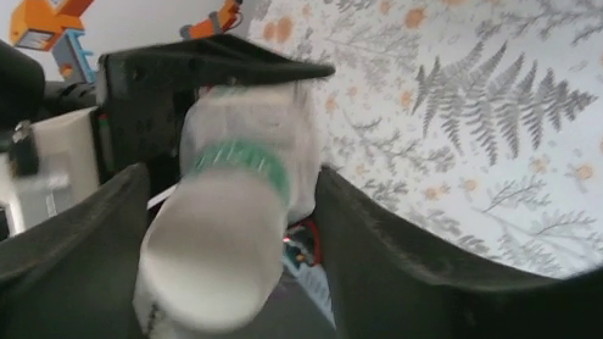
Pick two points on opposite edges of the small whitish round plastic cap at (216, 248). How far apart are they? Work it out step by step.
Physical span ~ 3.9 cm
Edge pixels: (158, 213), (275, 285)
Span in pixels = sqrt((275 - 158)**2 + (285 - 213)**2) = 137 px
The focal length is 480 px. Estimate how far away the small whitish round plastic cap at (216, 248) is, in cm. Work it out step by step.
Depth = focal length * physical span / span in pixels = 480 * 3.9 / 137 = 13.7 cm
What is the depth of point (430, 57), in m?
0.46
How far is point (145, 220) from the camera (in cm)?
14.3
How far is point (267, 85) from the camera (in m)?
0.26
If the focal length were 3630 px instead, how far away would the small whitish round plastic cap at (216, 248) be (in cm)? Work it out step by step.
Depth = focal length * physical span / span in pixels = 3630 * 3.9 / 137 = 103.3 cm
